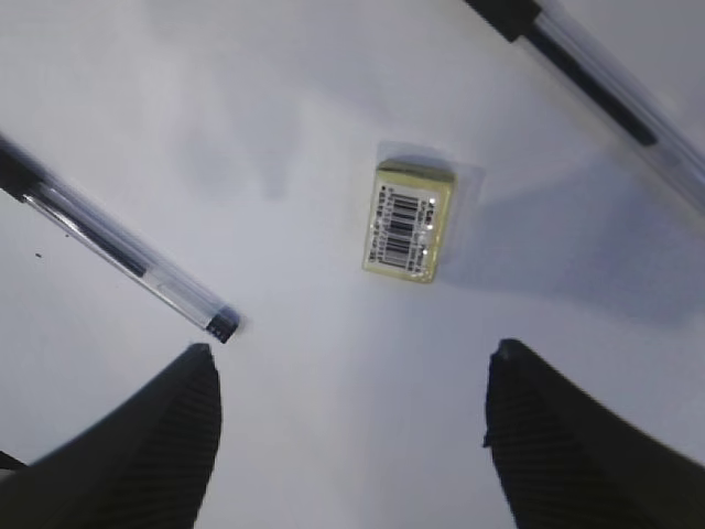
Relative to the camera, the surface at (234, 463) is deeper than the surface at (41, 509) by 17 centimetres.
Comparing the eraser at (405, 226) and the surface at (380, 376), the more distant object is the surface at (380, 376).
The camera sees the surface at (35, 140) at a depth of 19 centimetres.
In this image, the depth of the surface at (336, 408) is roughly 20 centimetres.
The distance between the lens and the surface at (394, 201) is 15 centimetres.
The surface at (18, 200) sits 20 centimetres from the camera.
